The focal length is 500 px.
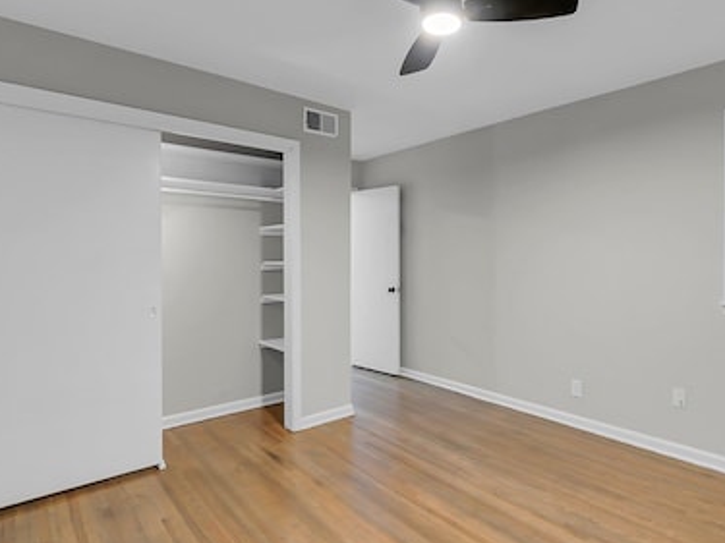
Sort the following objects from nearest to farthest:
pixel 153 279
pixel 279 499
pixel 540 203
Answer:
pixel 279 499, pixel 153 279, pixel 540 203

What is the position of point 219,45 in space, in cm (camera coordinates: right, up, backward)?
(-79, 131, -314)

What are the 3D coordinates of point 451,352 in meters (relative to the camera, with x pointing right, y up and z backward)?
(0.92, -0.82, -4.94)

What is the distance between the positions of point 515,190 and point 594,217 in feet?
2.76

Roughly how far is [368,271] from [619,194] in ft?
10.4

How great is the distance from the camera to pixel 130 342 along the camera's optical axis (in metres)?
3.35

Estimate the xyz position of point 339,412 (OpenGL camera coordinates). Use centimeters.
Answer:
(-16, -116, -417)

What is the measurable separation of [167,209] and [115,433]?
5.65 feet

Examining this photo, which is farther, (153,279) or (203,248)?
(203,248)

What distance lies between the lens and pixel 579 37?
8.81ft

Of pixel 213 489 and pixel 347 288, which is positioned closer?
pixel 213 489

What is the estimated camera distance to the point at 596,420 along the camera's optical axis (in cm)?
353

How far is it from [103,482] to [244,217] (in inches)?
87.0

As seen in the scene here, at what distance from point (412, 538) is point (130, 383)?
200 cm

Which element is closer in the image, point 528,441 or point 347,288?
point 528,441

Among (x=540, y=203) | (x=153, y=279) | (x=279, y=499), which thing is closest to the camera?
(x=279, y=499)

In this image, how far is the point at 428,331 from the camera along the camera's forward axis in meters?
5.25

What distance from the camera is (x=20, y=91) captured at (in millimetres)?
2983

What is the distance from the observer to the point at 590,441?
3384 mm

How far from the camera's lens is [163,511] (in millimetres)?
2844

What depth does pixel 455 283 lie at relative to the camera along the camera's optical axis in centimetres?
490

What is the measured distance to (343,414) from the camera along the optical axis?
4.19 m

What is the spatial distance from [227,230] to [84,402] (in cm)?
175
